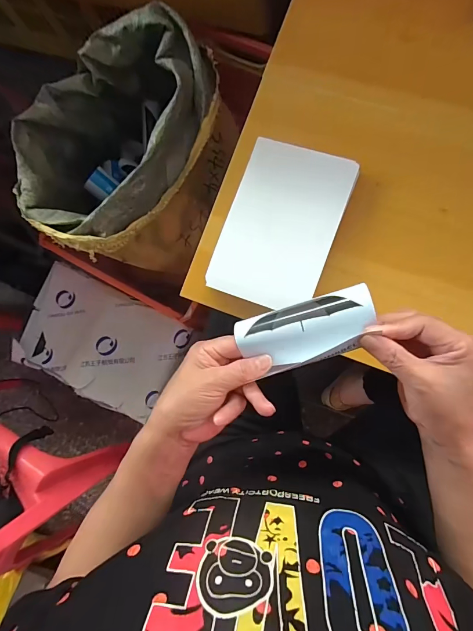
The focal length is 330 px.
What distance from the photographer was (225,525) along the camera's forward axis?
246 mm

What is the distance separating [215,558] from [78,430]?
38.17 inches

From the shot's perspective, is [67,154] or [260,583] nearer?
[260,583]

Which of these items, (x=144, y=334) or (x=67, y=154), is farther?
(x=144, y=334)

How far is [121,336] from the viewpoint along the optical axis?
78.8 centimetres

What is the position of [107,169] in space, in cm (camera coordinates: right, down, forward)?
(-27.2, -30.7, 71.4)

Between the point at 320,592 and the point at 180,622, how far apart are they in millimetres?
86

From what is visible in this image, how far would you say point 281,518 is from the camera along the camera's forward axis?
25.5cm

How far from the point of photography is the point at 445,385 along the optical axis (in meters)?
0.246

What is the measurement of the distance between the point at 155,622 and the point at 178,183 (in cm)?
49.6

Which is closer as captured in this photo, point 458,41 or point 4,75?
point 458,41

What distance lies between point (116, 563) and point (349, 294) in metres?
0.268

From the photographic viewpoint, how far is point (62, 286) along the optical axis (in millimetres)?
831

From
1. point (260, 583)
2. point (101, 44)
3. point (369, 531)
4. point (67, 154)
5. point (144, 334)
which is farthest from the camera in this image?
point (144, 334)

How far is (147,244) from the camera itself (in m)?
0.657

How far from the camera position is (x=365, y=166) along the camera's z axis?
1.495 feet

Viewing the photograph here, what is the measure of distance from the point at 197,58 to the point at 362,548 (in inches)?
23.99

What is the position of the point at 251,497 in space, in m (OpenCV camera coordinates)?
(0.013, 0.158, 0.281)

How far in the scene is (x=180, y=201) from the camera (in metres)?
0.577

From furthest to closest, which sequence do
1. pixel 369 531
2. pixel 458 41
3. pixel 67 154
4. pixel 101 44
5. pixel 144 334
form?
pixel 144 334
pixel 67 154
pixel 101 44
pixel 458 41
pixel 369 531

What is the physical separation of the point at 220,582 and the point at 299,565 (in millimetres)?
55

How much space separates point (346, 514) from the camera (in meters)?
0.259

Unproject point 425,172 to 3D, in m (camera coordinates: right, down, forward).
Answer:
(0.244, -0.183, 0.430)
